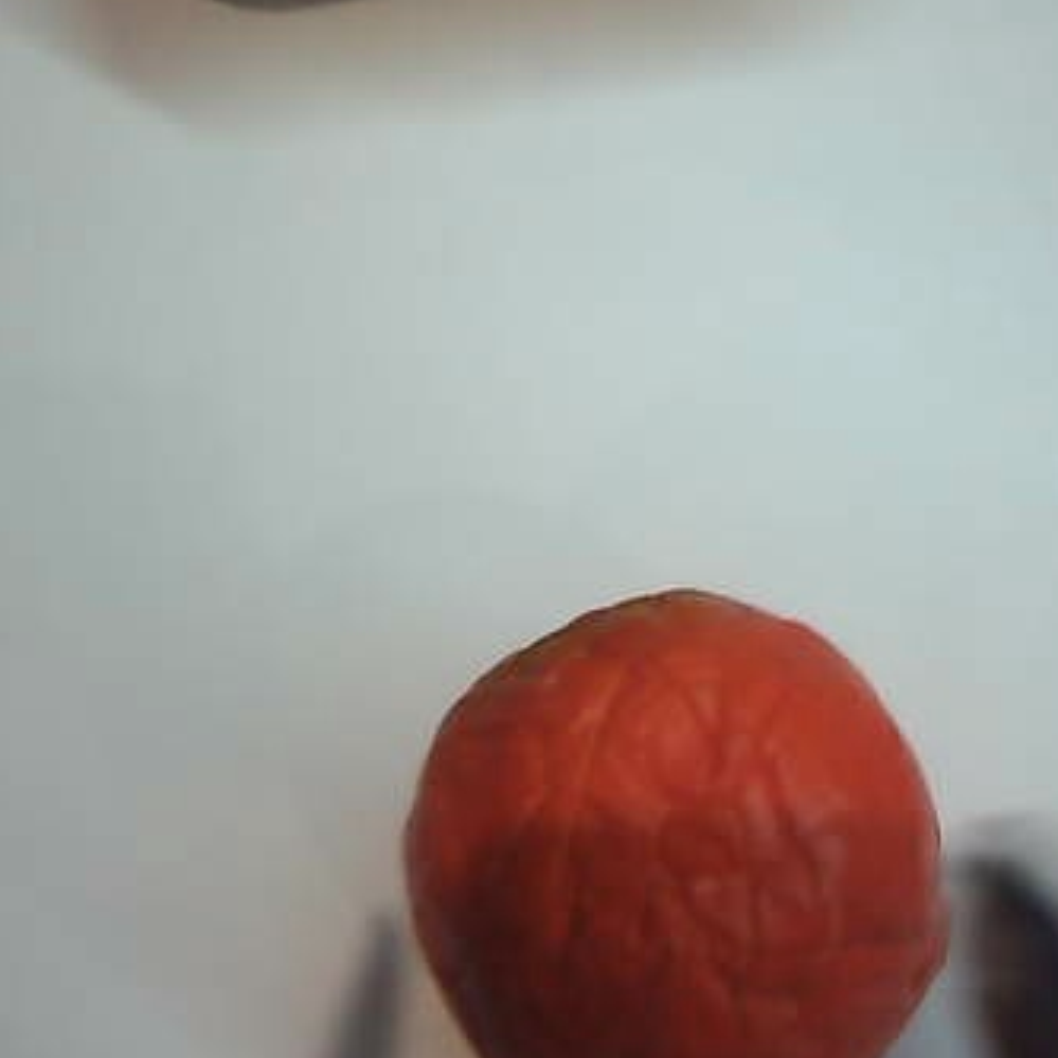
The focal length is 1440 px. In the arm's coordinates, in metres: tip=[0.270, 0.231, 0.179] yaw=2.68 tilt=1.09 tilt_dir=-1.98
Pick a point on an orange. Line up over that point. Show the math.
Orange: at (678, 837)
Spot straight below the gripper: (564, 1025)
Error right in the picture: about 0.013 m
Error up in the picture: about 0.020 m
Picture right, in the arm's axes = (cos(yaw), sin(yaw)) = (cos(2.68), sin(2.68)) = (-0.895, 0.445)
Picture up, in the arm's axes = (-sin(yaw), cos(yaw)) = (-0.445, -0.895)
Move = error right * picture right + error up * picture up = 0.013 * (-0.895, 0.445) + 0.020 * (-0.445, -0.895) = (-0.021, -0.012) m
Target = tip + move = (0.270, 0.231) + (-0.021, -0.012) = (0.249, 0.219) m
Distance to move = sqrt((-0.021)^2 + (-0.012)^2) = 0.024 m
Lined up to begin with (within 0.02 m)? 0.024 >= 0.02, so no
